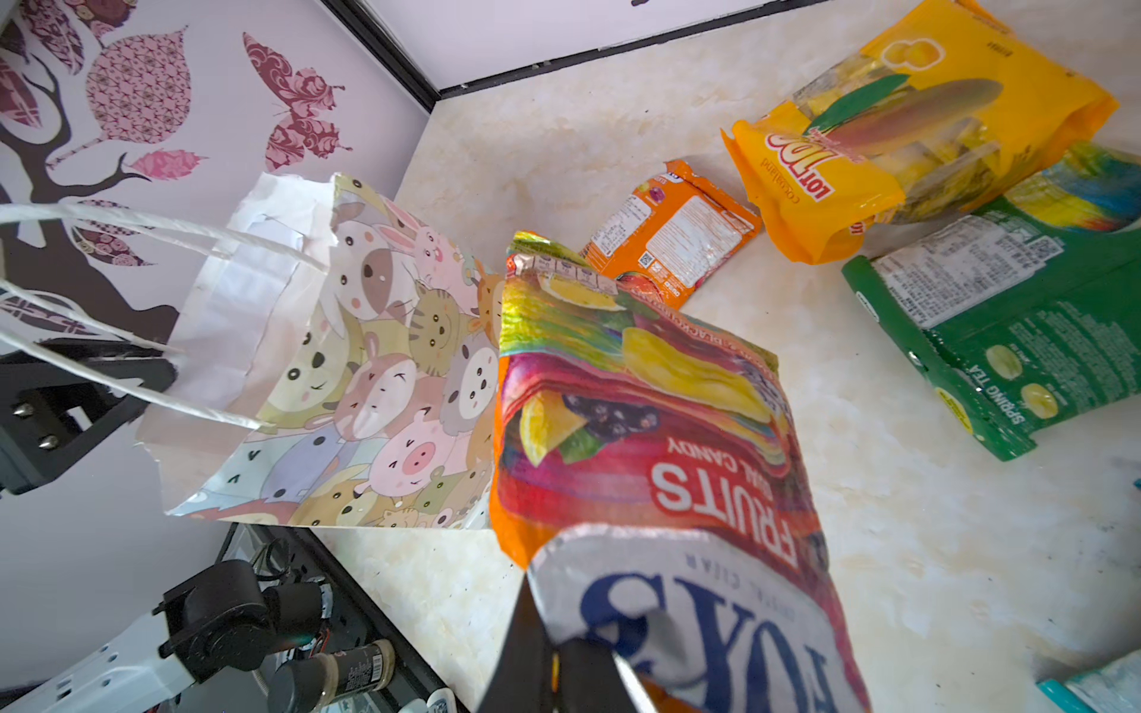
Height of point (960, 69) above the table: 6.4 cm
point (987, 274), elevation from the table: 3.5 cm
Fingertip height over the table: 25.4 cm
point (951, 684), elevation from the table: 0.0 cm
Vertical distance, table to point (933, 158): 6.7 cm
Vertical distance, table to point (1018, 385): 2.8 cm
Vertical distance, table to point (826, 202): 6.5 cm
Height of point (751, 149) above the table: 6.4 cm
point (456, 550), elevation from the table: 0.0 cm
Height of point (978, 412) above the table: 2.4 cm
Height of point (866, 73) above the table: 5.9 cm
